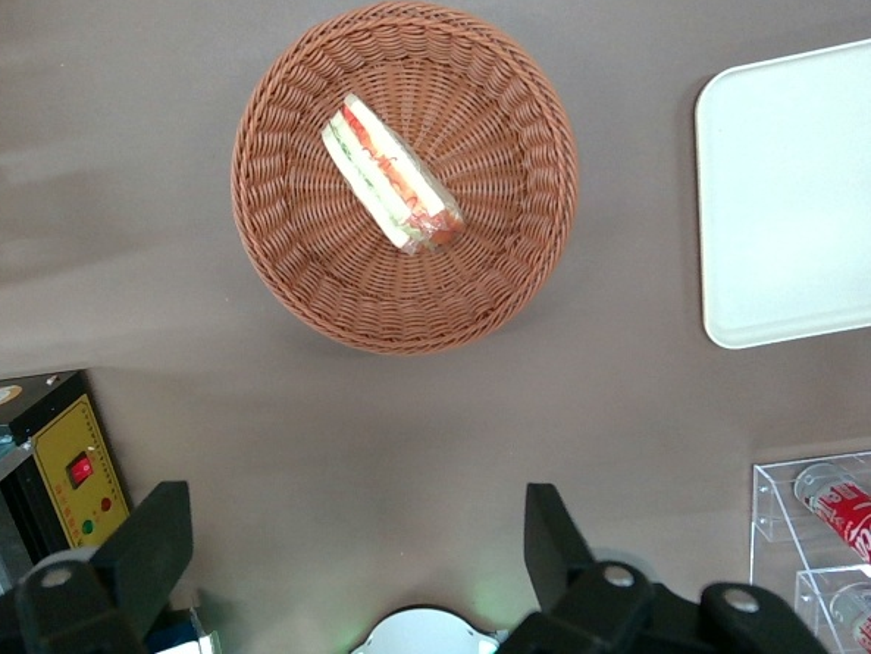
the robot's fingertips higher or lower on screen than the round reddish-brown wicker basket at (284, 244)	lower
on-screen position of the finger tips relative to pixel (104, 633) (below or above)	above
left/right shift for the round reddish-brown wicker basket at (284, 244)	97 millimetres left
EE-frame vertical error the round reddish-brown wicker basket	50 millimetres up
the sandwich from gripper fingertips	311 millimetres
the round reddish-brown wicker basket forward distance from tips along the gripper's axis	376 millimetres
